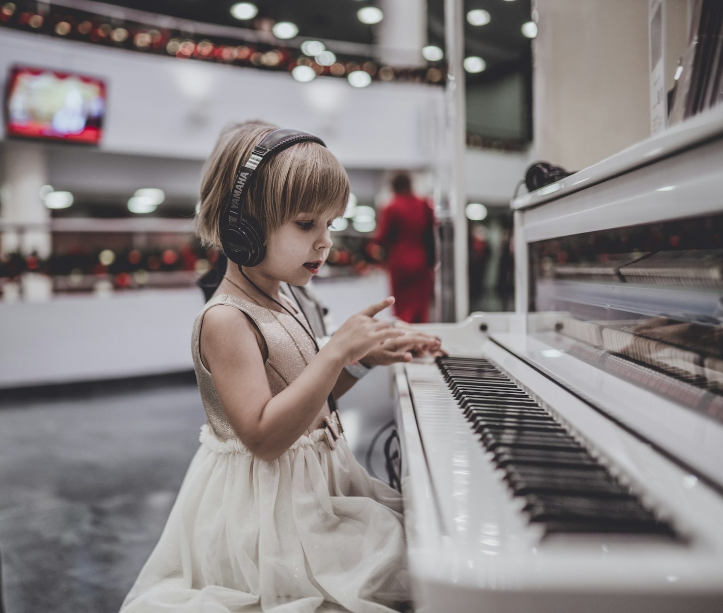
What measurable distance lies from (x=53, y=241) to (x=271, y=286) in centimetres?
750

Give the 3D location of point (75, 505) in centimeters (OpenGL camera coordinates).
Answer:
(-152, -106, -298)

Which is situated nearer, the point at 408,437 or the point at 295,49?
the point at 408,437

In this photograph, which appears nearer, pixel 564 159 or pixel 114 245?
pixel 564 159

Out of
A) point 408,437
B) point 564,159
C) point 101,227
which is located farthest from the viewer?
point 101,227

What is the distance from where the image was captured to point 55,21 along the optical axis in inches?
256

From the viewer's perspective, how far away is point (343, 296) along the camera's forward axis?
296 inches

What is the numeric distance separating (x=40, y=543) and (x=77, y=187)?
7286 mm

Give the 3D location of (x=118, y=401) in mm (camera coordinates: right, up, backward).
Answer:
(-2365, -930, -5453)

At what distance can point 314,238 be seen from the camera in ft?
3.87

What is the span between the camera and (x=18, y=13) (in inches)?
248

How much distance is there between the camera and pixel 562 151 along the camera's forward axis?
8.30ft

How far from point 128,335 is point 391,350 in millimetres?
5313

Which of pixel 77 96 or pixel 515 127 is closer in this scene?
pixel 77 96

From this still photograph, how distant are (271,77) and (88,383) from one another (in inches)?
198

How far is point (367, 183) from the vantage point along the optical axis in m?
10.7

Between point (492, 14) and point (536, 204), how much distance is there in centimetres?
993

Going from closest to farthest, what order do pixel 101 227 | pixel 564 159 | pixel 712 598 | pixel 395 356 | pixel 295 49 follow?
pixel 712 598 → pixel 395 356 → pixel 564 159 → pixel 101 227 → pixel 295 49

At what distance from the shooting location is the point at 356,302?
7.67 meters

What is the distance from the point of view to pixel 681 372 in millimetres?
989

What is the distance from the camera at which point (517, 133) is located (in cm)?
1183

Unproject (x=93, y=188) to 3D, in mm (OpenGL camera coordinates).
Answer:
(-4198, 1851, -8773)

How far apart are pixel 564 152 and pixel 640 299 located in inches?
58.3
